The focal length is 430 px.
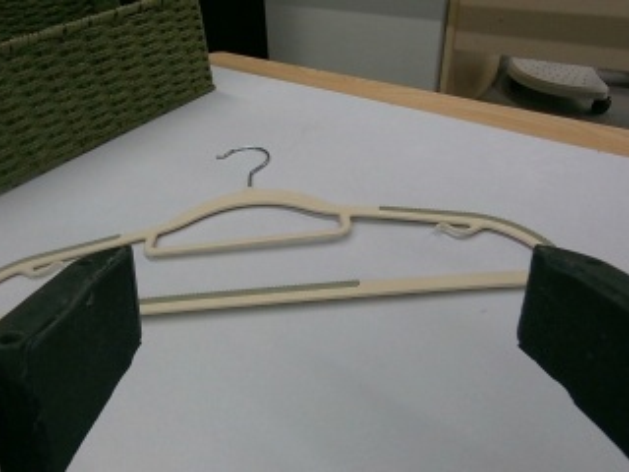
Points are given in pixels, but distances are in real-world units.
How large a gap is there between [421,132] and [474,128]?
50 mm

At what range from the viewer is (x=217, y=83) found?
565 mm

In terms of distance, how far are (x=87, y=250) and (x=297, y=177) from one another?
18.0cm

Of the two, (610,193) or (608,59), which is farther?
(608,59)

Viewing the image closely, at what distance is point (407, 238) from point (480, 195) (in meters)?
0.08

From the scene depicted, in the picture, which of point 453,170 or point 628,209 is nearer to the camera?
point 628,209

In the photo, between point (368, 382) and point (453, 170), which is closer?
point (368, 382)

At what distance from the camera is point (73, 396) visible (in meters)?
0.07

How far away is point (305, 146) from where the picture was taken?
1.373ft

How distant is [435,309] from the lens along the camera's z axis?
25.6 centimetres

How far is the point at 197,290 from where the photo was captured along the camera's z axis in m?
0.28

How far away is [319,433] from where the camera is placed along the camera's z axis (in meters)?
0.20

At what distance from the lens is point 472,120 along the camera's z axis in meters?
0.47

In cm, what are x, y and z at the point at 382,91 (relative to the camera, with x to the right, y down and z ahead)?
(8.6, -18.6, 55.3)

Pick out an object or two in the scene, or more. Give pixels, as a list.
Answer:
- hanger (254, 238)

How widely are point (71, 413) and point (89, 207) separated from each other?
338 millimetres

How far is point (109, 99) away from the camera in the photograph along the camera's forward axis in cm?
44.0

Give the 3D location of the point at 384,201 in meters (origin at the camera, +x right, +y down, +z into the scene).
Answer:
(0.054, -0.027, 0.340)
